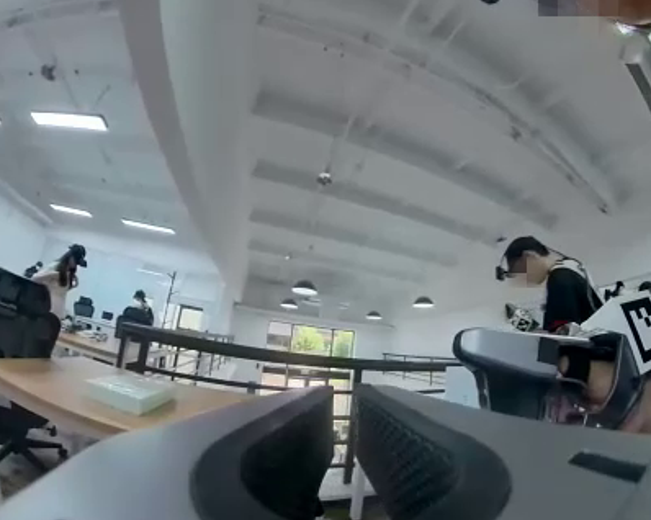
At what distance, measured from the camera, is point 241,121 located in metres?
2.721

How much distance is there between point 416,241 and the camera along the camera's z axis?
240.93 inches

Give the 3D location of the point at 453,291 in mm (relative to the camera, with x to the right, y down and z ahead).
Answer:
(3811, 953, 6782)

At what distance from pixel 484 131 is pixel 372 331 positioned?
21.468ft

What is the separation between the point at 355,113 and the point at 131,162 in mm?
4497

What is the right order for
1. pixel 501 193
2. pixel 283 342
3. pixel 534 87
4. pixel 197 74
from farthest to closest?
1. pixel 283 342
2. pixel 501 193
3. pixel 534 87
4. pixel 197 74

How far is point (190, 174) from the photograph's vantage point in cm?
182.3

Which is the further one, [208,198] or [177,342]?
[208,198]

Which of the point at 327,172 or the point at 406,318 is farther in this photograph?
the point at 406,318

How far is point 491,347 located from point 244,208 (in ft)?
18.287

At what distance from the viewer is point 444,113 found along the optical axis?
2.586m

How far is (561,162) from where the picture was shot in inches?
94.66

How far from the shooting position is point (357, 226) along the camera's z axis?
5826 mm

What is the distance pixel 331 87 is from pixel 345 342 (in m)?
6.898

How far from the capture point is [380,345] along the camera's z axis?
25.191 feet

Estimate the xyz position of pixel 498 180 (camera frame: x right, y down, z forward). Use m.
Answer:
(2.842, -1.339, 3.470)

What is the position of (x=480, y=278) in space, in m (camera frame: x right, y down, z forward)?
(4.258, 0.517, 6.101)

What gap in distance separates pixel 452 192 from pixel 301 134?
2.811m

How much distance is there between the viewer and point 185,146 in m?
1.513

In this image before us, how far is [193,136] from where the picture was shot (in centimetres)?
157.5

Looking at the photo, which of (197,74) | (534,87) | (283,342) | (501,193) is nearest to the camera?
(197,74)

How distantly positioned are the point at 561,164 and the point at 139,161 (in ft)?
23.361
